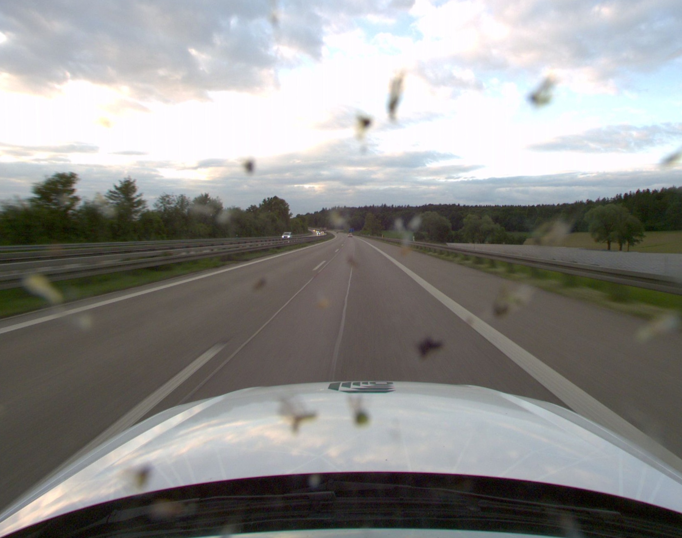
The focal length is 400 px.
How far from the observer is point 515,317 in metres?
6.88

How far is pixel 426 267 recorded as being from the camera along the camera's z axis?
16.9m

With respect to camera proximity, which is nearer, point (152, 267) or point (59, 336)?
point (59, 336)

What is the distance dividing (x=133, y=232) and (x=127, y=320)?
48317 mm

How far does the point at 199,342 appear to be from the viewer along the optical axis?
5705 millimetres

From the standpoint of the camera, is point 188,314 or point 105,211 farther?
point 105,211

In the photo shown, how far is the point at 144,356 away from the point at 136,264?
1001 centimetres

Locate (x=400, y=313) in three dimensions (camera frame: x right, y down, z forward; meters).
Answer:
(1.12, 0.80, 7.50)

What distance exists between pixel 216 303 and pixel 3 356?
12.9 feet

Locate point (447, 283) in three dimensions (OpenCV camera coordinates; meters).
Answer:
(3.17, 0.39, 11.76)

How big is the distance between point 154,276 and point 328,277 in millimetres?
6091

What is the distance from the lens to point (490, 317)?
699 centimetres

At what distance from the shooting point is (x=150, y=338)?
6003 millimetres

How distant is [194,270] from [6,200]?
88.6ft

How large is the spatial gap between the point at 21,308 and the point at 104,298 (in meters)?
1.63

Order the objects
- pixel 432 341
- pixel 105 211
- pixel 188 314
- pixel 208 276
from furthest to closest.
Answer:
pixel 105 211
pixel 208 276
pixel 188 314
pixel 432 341

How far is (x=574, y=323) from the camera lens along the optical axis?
6395mm

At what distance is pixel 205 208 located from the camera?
76.8 metres

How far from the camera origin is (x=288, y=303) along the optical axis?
864 cm

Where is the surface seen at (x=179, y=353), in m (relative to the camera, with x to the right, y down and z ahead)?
(-2.02, 1.04, 5.23)

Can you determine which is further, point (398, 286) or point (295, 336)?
point (398, 286)

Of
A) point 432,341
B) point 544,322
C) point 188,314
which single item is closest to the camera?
point 432,341

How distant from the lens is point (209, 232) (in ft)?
243
